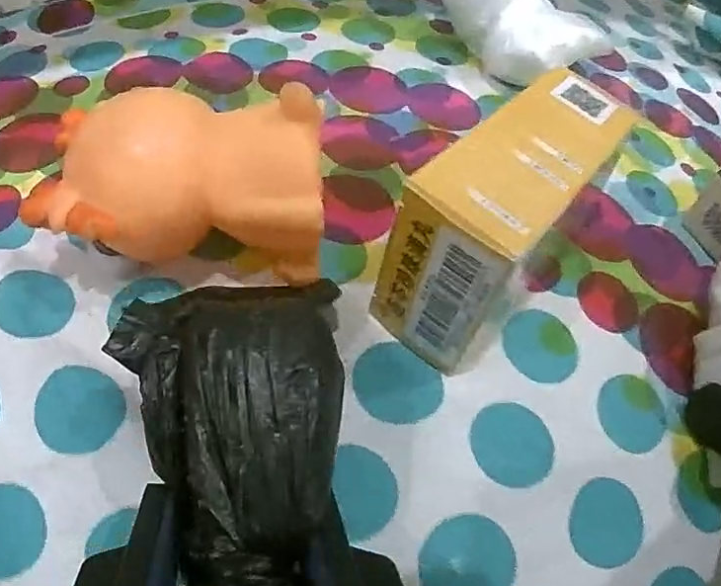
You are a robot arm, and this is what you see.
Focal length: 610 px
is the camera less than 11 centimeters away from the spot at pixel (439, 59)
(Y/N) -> N
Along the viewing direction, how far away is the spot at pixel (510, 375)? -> about 16 centimeters
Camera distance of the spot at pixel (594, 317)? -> about 18 centimeters
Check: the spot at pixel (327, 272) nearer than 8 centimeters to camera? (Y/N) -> N
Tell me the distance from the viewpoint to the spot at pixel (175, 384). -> about 12 centimeters
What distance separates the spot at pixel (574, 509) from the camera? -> about 14 centimeters
